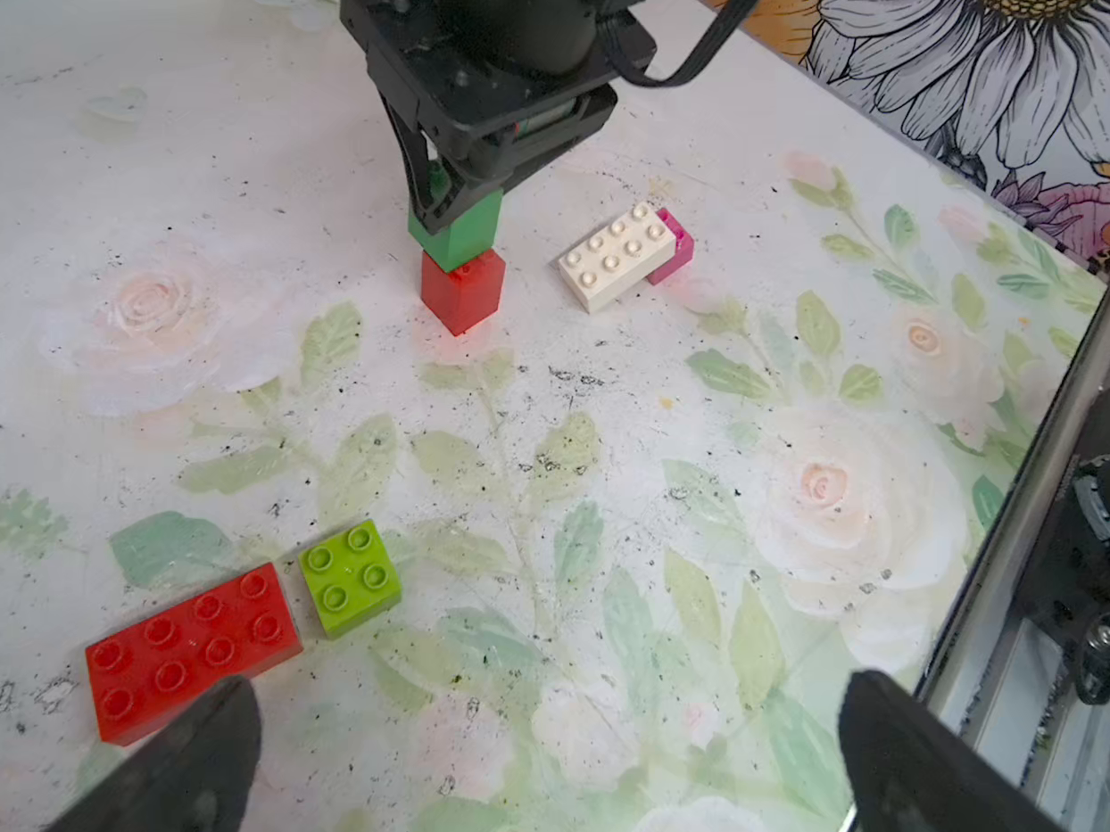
Keeping the white brick at (614, 255) visible while masking the lime brick at (351, 565), from which side of the image should a card slide in: left or right?
A: right
B: left
B
Moving the pink brick at (675, 242) only sideways to close the gap with the lime brick at (351, 565), does it go left or right?
A: right
B: left
B
Seen from the camera, in which direction would pushing the pink brick at (675, 242) sideways first bring it nearer to the small red brick at (461, 295): right or left?
A: left
B: right
A
To stop the long red brick at (191, 652) from being pushed sideways into the white brick at (614, 255), which side of the long red brick at (191, 652) should a stopper go on, left or right, as the camera sees it?
A: left
B: right
B
Placing a thin print of this photo face down on a lightbox and looking down through the paper, which side would the long red brick at (191, 652) appear on: left or right?
A: right
B: left
A
With image rows numbered from the top starting at zero, is the row number of the pink brick at (675, 242) smaller than that of the lime brick at (351, 565)?
A: yes
B: no
A
